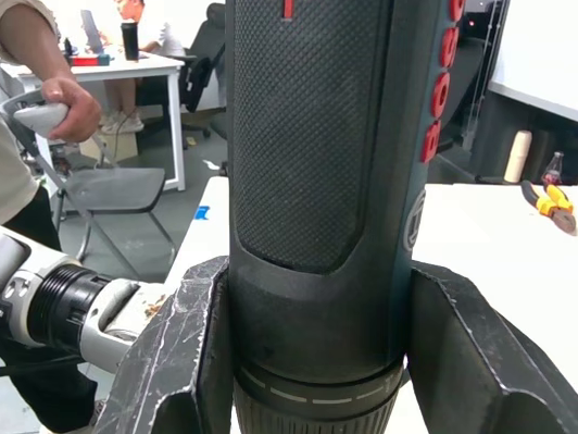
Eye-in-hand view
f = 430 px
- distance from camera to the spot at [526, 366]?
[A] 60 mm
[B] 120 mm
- A
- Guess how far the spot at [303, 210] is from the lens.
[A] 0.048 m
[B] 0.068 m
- B
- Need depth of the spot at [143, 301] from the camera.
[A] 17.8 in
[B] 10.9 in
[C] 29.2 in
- B
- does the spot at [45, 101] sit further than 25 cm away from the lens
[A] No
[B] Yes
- B
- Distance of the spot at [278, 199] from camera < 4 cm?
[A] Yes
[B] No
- B
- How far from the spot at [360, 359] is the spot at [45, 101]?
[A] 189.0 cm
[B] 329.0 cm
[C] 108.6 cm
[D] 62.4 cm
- D
